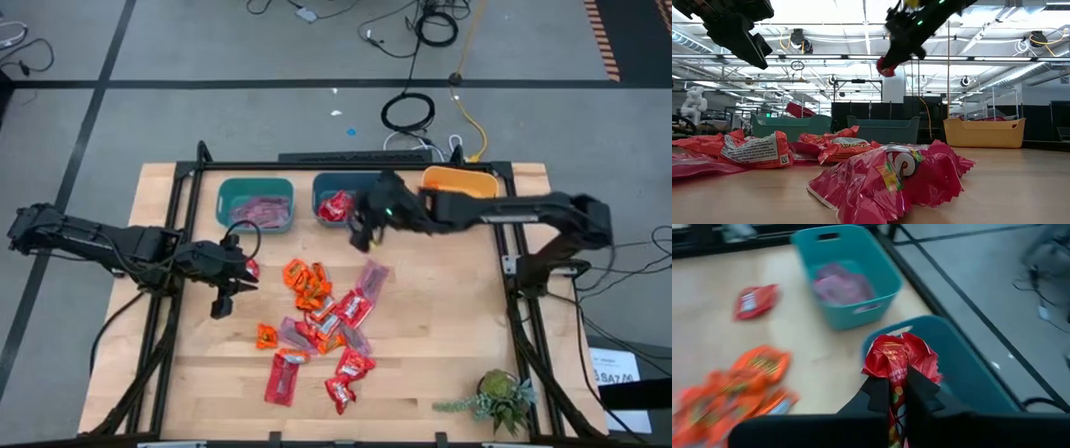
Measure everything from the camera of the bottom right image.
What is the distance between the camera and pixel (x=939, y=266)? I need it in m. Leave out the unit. 2.002
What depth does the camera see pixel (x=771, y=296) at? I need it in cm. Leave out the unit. 35.9
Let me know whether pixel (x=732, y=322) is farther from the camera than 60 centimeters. No.
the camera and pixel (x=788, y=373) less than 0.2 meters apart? No.
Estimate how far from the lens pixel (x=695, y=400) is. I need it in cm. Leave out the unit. 24.1
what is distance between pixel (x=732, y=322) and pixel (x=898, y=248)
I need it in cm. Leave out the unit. 202.0
